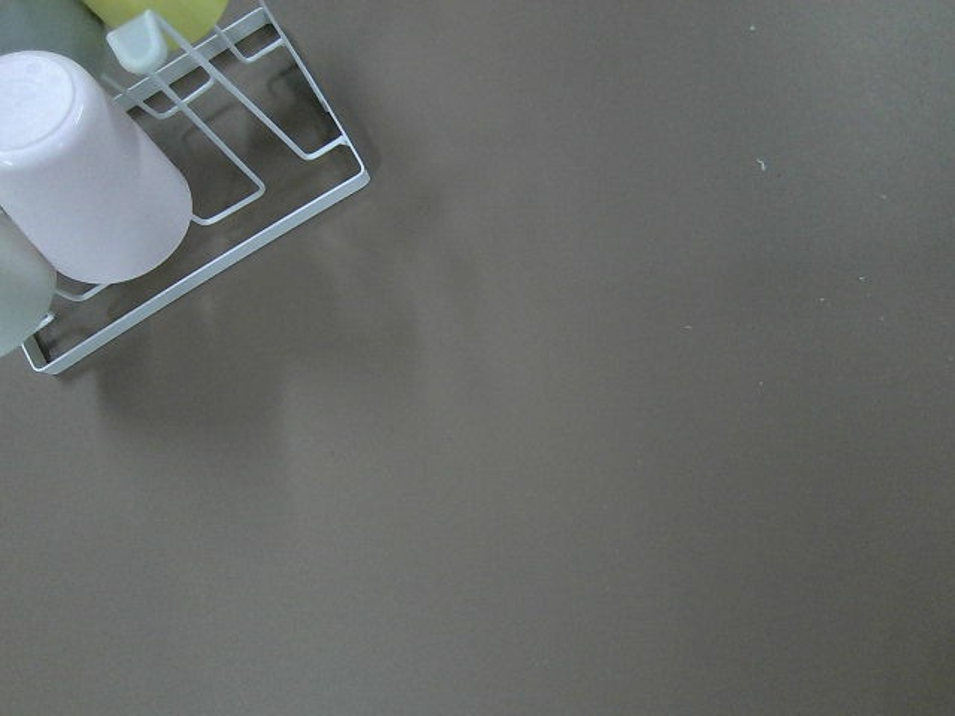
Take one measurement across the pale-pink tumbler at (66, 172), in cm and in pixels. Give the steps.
True size ≈ 6.4 cm
Edges: (15, 220), (128, 116)
Size in the image = √((128 − 15)² + (220 − 116)²) = 154 px
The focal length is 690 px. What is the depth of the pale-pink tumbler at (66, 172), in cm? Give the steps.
Depth = focal length × true size ÷ size in the image = 690 × 6.4 ÷ 154 = 28.7 cm
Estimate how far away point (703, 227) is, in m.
0.398
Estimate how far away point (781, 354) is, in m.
0.384
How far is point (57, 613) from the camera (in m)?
0.394
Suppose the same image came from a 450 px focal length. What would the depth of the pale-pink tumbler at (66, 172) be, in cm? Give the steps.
Depth = focal length × true size ÷ size in the image = 450 × 6.4 ÷ 154 = 18.7 cm
